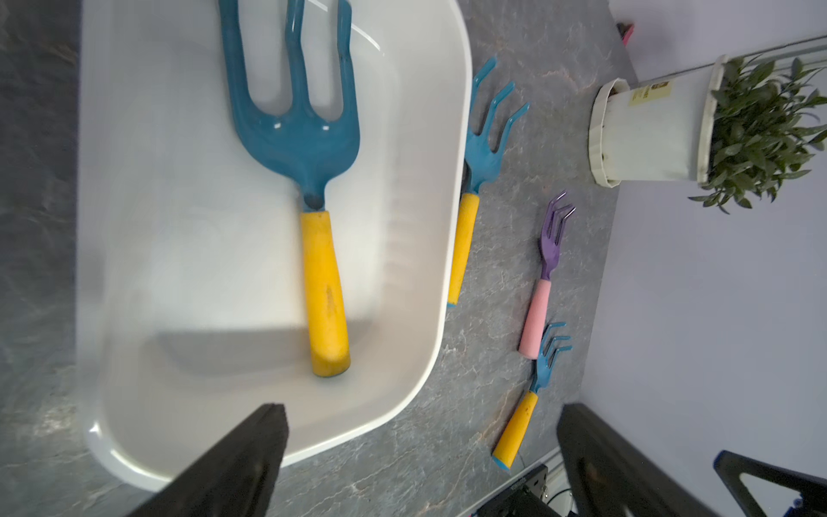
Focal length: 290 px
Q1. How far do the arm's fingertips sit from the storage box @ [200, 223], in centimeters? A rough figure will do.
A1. about 15cm

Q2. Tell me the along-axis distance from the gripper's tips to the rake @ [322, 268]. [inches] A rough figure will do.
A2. about 4in

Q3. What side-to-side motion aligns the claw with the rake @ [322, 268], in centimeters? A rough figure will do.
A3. 6cm left

